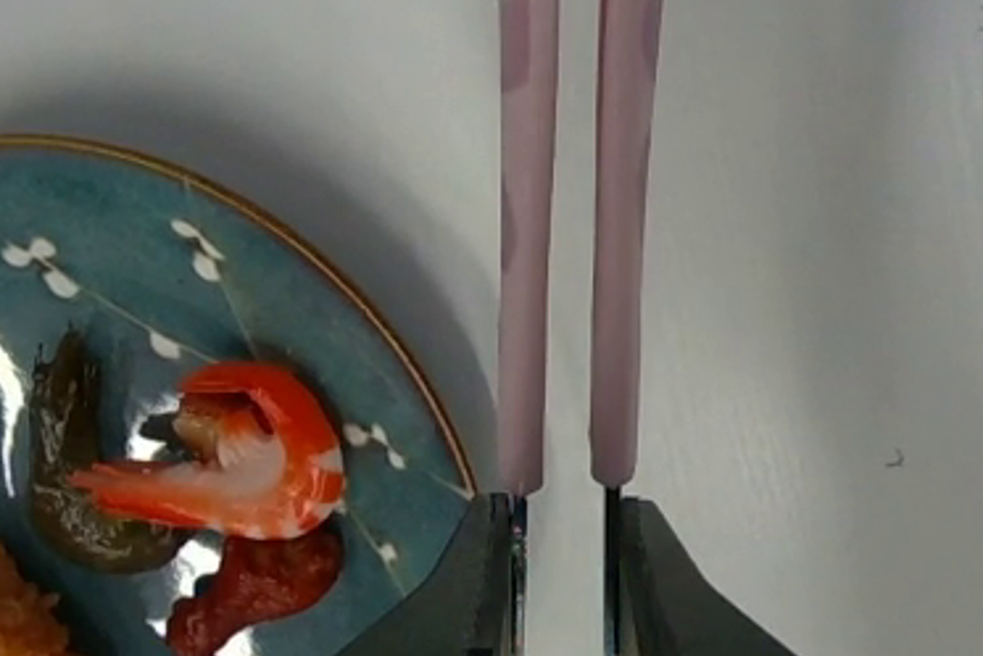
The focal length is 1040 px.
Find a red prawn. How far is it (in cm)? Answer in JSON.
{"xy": [243, 464], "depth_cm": 26.1}
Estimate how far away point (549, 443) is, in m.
0.276
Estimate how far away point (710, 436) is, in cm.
26.9
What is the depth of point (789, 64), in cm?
23.2
